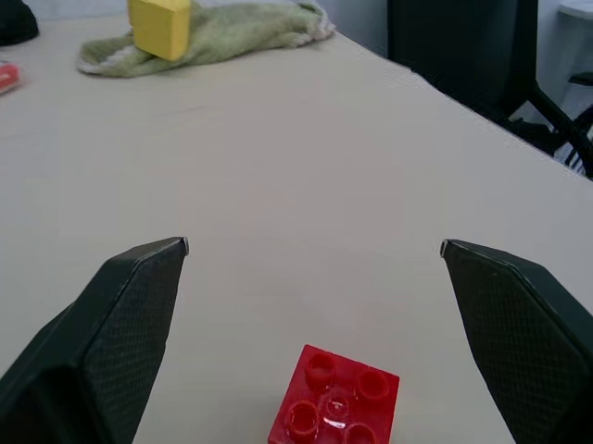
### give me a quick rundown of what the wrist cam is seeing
Two dark gripper fingers are open over a pale tabletop, with a red studded toy brick between them near the bottom of the frame. At the far end of the table there's a yellow block by a crumpled greenish cloth, plus a red item and something black at the left edge. A black chair is beyond the table at the upper right.

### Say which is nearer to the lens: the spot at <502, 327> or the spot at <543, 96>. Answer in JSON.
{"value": "spot at <502, 327>"}

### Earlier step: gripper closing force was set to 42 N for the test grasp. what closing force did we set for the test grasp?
42 N

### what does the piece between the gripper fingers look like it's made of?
Shiny molded plastic

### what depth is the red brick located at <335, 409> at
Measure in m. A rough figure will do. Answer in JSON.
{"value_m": 0.11}

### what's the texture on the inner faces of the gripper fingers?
Fine crosshatched or grid-like texture

